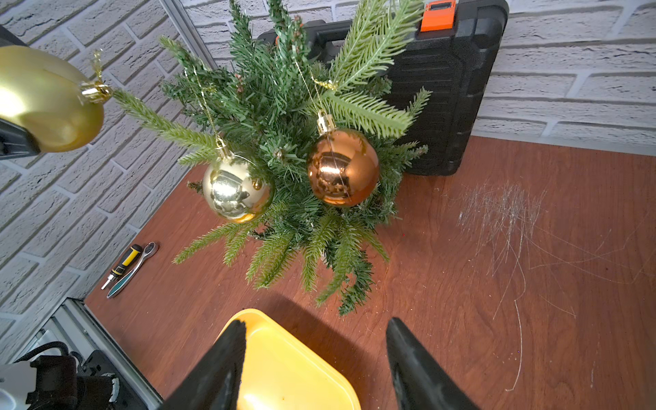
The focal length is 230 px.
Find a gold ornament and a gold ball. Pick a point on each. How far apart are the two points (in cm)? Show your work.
Gold ornament: pixel (237, 195), depth ≈ 17.8 cm
Gold ball: pixel (342, 160), depth ≈ 13.7 cm
Offset in the image plane ≈ 7.9 cm
Depth offset = 17.8 - 13.7 = 4.1 cm
Total distance = √(offset in the image plane² + depth offset²) = √(7.9² + 4.1²) = 8.9 cm
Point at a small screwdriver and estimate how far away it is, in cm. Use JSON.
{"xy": [133, 252], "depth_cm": 59.8}
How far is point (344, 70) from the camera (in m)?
0.167
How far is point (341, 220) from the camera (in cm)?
23.9
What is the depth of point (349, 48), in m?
0.164
